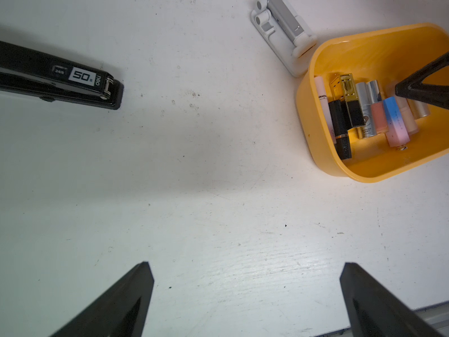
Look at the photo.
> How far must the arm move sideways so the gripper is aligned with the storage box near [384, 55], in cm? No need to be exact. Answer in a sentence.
The lateral move that lines the hand up with the storage box near [384, 55] is 20 centimetres to the right.
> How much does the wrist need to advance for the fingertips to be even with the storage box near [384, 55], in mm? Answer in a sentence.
The axial distance from the jaws to the storage box near [384, 55] is 265 millimetres.
